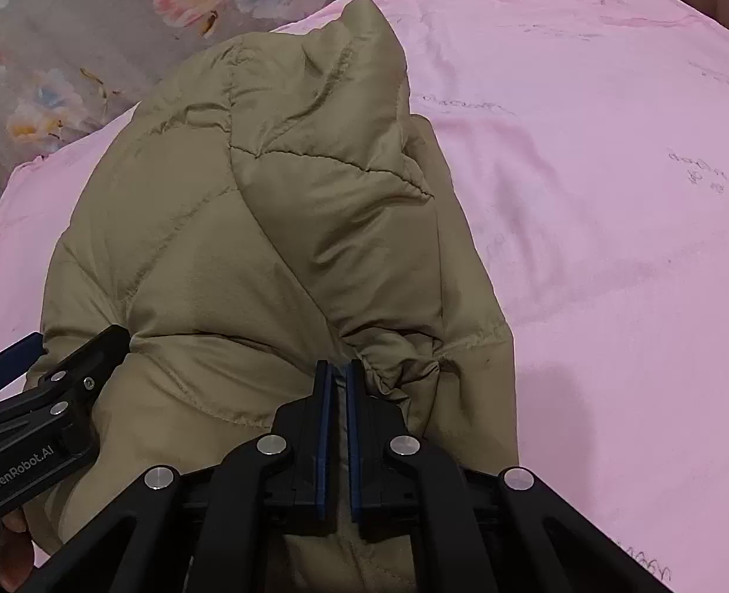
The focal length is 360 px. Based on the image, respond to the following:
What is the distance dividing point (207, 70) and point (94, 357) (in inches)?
5.70

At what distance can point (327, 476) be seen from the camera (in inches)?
2.76

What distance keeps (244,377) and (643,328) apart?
0.158 meters

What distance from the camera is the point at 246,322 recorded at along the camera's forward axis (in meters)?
0.109

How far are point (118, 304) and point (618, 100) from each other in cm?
35.0

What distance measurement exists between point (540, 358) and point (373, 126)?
0.349ft

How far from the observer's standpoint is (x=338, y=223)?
0.341ft

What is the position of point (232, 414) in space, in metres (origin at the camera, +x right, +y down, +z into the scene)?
(-0.040, 0.036, 0.102)

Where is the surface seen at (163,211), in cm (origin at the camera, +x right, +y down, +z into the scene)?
(-7.7, -3.2, 12.2)

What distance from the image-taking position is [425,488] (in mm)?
62

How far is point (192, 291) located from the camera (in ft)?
0.361

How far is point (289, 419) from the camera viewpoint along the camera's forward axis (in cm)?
8.6

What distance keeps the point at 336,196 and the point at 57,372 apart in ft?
0.397

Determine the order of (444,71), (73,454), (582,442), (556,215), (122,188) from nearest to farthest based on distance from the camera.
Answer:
(73,454)
(582,442)
(122,188)
(556,215)
(444,71)

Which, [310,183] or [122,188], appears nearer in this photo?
[310,183]

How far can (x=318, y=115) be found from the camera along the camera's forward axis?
4.45 inches

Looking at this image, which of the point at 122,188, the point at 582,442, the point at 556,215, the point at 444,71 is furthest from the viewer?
the point at 444,71

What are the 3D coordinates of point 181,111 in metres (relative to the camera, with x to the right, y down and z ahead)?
(-0.083, -0.085, 0.137)

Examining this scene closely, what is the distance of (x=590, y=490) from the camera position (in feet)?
0.326

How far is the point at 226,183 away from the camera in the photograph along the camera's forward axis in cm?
11.7

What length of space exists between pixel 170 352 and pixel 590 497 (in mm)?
155

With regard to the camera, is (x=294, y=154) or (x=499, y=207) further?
(x=499, y=207)
